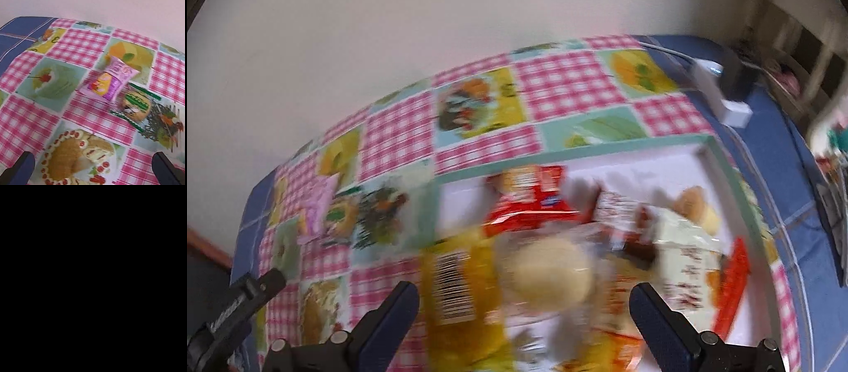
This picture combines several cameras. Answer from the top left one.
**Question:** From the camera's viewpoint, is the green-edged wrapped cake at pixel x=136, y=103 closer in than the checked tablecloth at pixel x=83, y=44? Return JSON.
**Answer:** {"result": true}

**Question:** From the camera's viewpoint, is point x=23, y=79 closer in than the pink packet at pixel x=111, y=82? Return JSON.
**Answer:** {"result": false}

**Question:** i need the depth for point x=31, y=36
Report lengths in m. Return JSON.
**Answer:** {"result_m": 0.38}

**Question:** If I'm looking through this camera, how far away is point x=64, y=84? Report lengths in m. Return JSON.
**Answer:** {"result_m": 0.27}

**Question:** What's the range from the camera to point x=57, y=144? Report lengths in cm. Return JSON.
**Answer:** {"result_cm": 21}

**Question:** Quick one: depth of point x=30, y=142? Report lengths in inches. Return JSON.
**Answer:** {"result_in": 8}

